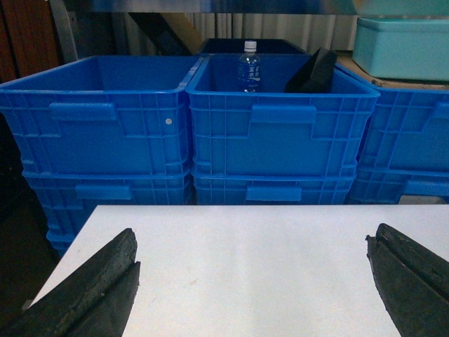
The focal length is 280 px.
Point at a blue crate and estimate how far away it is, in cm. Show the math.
Pixel: (270, 133)
Endpoints: (192, 114), (368, 116)
Size in the image = √((368 − 192)² + (116 − 114)²) = 176 px
Actual size ≈ 29.3 cm
Distance = focal length × actual size ÷ size in the image = 280 × 29.3 ÷ 176 = 46.6 cm
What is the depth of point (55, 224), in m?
0.588
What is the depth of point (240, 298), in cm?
36.8
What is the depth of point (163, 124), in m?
0.473
